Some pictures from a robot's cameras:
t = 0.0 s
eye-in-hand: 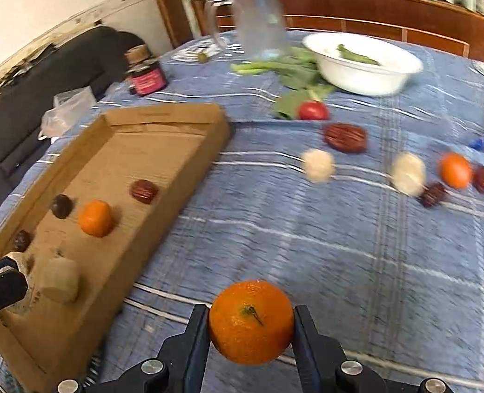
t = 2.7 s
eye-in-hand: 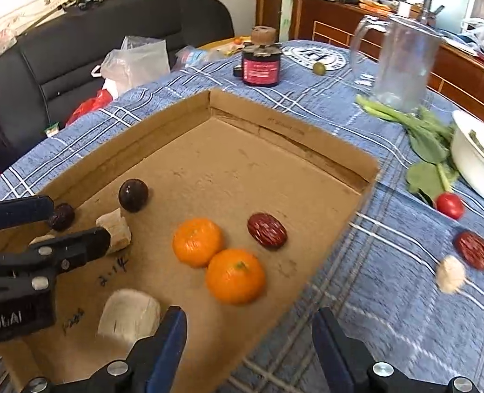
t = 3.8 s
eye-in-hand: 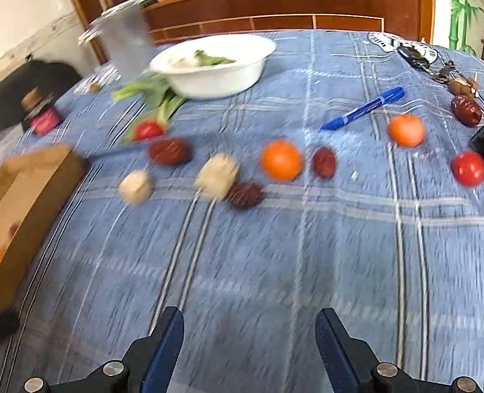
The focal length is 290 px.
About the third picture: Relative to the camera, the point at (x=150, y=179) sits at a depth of 260 millimeters.
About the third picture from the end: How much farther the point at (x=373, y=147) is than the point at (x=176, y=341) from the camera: 170 millimeters.
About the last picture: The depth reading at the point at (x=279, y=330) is 147 millimeters.
